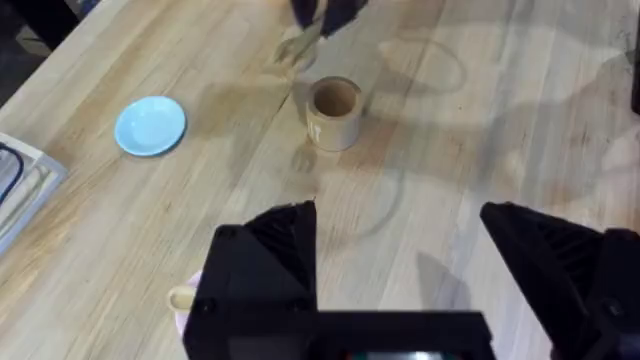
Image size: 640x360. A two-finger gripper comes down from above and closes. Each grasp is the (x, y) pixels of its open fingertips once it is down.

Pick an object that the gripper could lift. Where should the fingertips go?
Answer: [[297, 115], [369, 117]]

